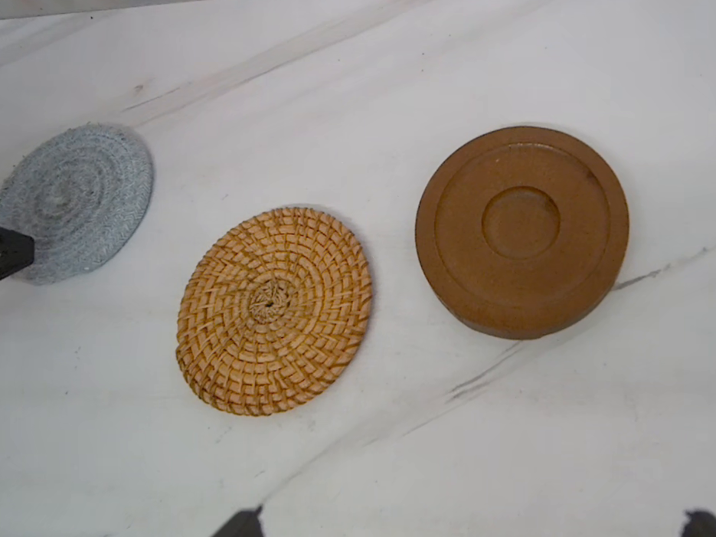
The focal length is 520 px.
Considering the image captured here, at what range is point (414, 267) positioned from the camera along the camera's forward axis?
272 mm

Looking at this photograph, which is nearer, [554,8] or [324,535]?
[324,535]

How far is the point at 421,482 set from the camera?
0.229 metres

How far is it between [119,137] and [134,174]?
0.034 meters

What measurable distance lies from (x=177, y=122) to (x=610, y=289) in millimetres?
291

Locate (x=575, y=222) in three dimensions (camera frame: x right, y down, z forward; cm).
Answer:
(10.9, -2.2, 24.1)

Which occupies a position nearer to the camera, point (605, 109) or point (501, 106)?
point (605, 109)

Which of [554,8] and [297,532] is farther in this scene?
[554,8]

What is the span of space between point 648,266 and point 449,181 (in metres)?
0.111

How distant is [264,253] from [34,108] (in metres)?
0.232

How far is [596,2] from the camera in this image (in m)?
0.297

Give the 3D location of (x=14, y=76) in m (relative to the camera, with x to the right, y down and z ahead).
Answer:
(-0.245, -0.133, 0.442)

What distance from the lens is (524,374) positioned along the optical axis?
230mm

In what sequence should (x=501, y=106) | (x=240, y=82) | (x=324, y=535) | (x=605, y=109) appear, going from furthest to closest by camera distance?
(x=240, y=82)
(x=501, y=106)
(x=605, y=109)
(x=324, y=535)

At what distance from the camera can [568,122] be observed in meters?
0.273

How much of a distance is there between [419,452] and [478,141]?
0.154 m

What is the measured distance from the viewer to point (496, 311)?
239 millimetres

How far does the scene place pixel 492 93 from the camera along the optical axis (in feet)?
0.976

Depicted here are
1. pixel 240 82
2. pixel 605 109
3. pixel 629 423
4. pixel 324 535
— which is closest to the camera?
pixel 629 423

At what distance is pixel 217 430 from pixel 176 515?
3.7 centimetres

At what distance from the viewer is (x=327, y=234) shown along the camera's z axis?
0.953ft

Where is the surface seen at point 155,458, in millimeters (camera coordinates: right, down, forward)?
(-94, 86, 280)

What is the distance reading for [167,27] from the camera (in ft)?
1.354
